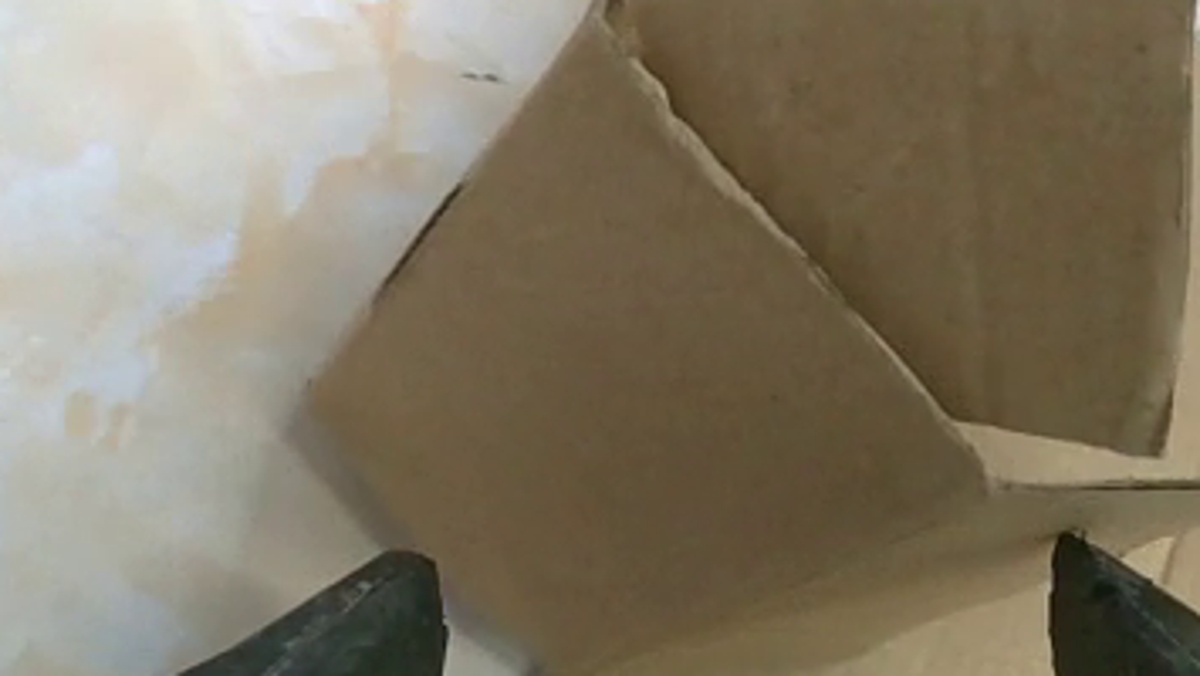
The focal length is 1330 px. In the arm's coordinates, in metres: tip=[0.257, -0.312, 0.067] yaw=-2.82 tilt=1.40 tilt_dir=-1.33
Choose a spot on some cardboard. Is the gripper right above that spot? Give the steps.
Cardboard: pixel (836, 197)
Spot straight below the gripper: (738, 581)
Gap right in the picture ~ -0.014 m (measured in the arm's xy plane; from this camera angle, the point appears right of the landing spot)
Gap up in the picture ~ 0.012 m
Picture right, in the arm's axes = (cos(yaw), sin(yaw)) = (cos(-2.82), sin(-2.82)) = (-0.949, -0.316)
Picture up, in the arm's axes = (-sin(yaw), cos(yaw)) = (0.316, -0.949)
Move = gap right * picture right + gap up * picture up = -0.014 * (-0.949, -0.316) + 0.012 * (0.316, -0.949) = (0.017, -0.007) m
Goal = tip + move = (0.257, -0.312) + (0.017, -0.007) = (0.274, -0.319) m
Length of the move = sqrt(0.017**2 + (-0.007)**2) = 0.018 m
Lined up (within 0.02 m)? 0.018 < 0.02, so yes
